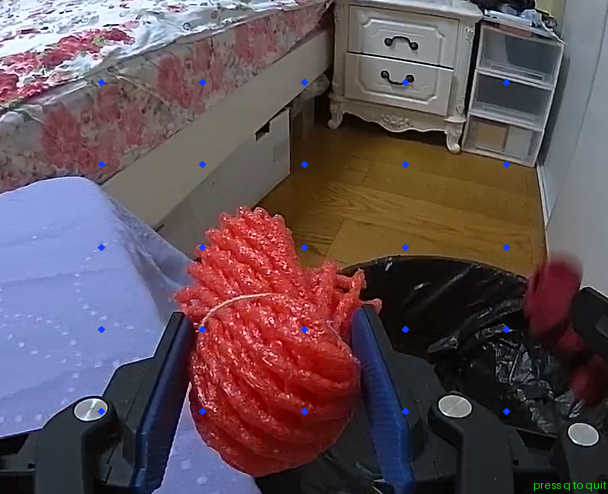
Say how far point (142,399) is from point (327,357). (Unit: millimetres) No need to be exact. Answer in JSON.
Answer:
{"value_mm": 40}
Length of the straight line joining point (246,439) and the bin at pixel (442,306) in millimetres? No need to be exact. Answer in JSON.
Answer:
{"value_mm": 308}
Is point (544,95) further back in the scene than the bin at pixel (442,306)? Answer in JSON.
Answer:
{"value": true}
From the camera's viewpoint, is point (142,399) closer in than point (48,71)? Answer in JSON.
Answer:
{"value": true}
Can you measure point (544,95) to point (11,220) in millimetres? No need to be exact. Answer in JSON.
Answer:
{"value_mm": 1701}
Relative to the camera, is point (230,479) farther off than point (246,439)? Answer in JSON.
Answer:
{"value": true}
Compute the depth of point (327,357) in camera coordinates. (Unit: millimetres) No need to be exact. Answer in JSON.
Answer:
{"value_mm": 95}
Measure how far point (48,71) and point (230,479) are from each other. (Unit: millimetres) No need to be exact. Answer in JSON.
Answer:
{"value_mm": 657}
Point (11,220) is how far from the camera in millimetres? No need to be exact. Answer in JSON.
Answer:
{"value_mm": 267}
